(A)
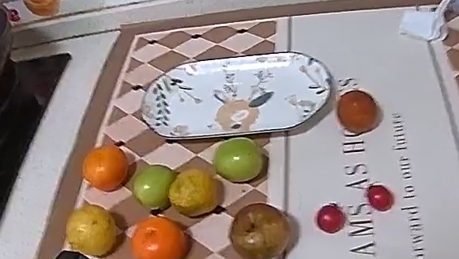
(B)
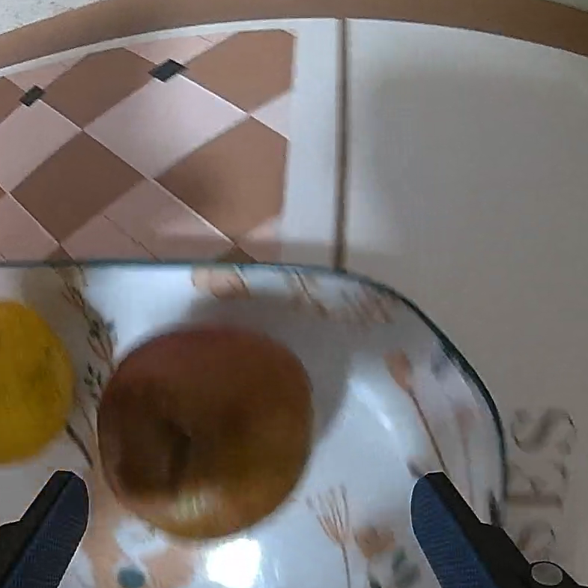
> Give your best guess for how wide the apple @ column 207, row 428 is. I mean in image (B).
about 5.9 centimetres
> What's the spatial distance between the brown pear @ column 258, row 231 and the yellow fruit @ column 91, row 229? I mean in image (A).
about 20.8 centimetres
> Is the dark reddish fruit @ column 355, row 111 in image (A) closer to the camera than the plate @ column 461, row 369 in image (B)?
no
